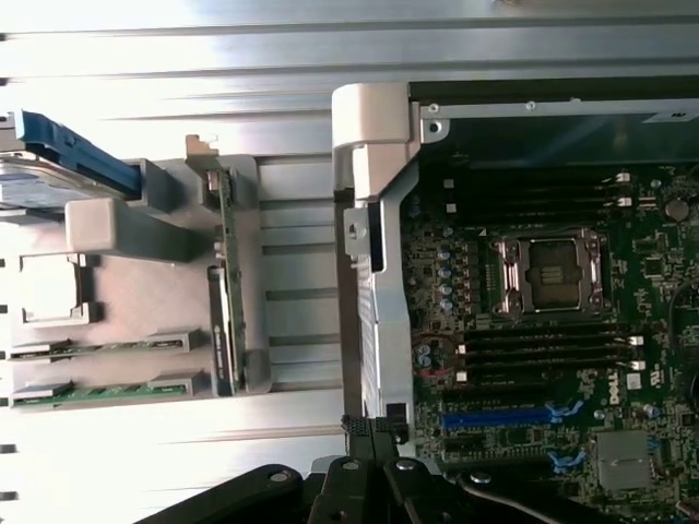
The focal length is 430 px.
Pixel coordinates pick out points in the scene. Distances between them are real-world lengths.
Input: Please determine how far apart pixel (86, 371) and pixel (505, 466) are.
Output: 0.361 m
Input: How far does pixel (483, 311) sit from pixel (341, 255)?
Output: 0.128 m
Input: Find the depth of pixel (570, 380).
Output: 0.362 m
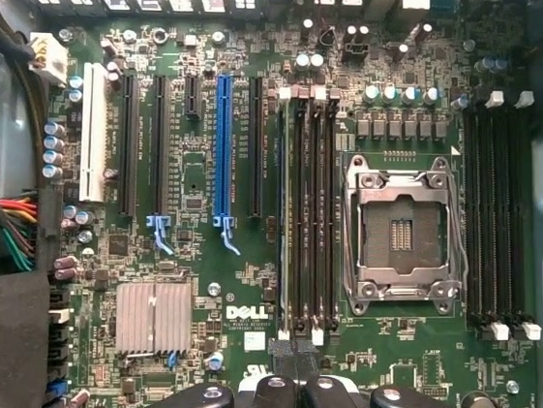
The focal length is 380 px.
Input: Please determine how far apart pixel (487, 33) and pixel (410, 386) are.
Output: 0.247 m
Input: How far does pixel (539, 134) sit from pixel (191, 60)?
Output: 0.241 m
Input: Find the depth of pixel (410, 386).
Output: 0.247 m
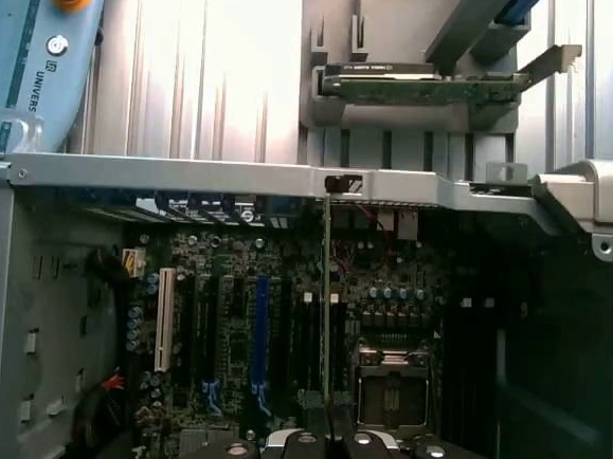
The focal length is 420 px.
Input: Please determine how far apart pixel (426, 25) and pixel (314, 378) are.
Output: 0.342 m
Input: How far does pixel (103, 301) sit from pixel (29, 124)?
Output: 0.146 m
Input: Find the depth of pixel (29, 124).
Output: 0.252 m
